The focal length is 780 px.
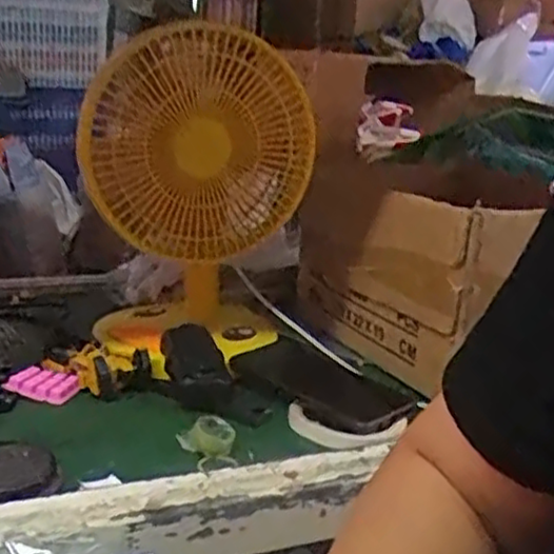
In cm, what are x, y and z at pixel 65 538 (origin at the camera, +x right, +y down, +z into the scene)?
(-12.9, 16.0, 46.8)

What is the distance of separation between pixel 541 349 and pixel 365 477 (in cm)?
24.2

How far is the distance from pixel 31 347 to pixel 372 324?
391 millimetres

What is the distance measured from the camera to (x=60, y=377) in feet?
2.316

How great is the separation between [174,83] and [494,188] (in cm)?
48.9

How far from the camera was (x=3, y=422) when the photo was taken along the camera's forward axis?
0.638 meters

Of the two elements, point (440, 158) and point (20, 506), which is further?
point (440, 158)

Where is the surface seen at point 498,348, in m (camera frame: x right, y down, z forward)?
(0.103, 0.033, 0.367)

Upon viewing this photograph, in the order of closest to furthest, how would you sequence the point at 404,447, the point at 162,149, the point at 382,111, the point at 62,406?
the point at 404,447, the point at 62,406, the point at 162,149, the point at 382,111

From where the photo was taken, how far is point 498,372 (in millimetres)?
362

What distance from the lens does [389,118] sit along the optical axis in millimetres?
2269

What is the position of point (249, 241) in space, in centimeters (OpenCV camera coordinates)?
(-2.8, -3.5, 76.5)

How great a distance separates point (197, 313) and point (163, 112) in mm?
247

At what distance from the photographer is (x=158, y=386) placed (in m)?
0.715

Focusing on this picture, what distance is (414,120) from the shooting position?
2.344 m

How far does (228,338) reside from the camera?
78.6 cm

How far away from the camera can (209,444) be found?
594 millimetres

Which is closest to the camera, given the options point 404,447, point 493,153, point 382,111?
point 404,447

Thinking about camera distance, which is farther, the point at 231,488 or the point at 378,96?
the point at 378,96

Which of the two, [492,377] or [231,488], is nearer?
[492,377]

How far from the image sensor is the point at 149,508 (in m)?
0.502

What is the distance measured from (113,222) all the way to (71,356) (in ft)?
0.428

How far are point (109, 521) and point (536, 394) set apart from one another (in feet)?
0.922
